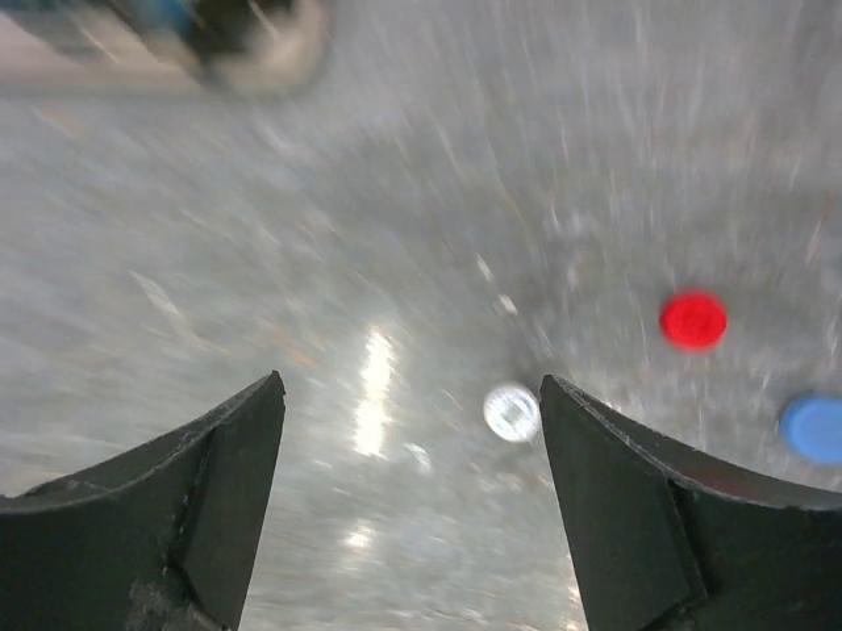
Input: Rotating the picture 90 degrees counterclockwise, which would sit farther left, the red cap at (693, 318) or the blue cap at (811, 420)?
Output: The red cap
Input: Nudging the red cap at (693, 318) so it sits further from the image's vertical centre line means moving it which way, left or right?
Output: Right
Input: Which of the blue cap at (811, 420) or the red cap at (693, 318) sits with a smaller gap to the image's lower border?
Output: The blue cap
